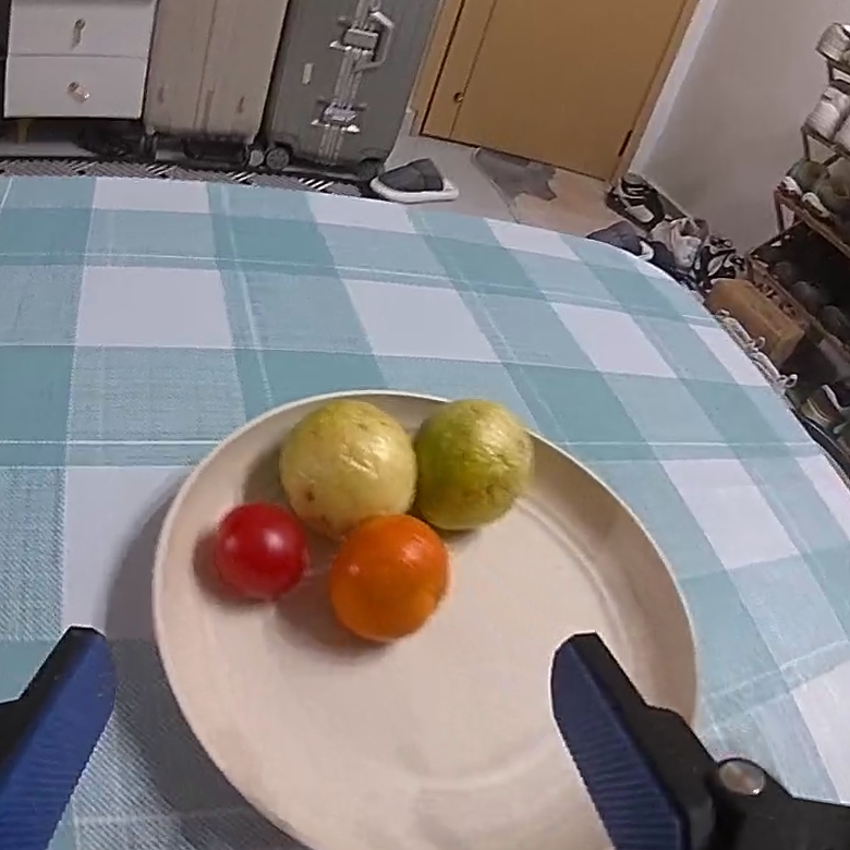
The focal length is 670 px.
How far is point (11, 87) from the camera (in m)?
1.295
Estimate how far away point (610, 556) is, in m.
0.272
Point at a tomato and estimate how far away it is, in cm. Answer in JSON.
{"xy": [263, 548], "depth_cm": 21.6}
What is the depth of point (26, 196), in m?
0.390
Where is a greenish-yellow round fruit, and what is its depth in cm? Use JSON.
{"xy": [474, 450], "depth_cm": 24.5}
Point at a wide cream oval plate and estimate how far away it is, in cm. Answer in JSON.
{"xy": [414, 761], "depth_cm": 20.1}
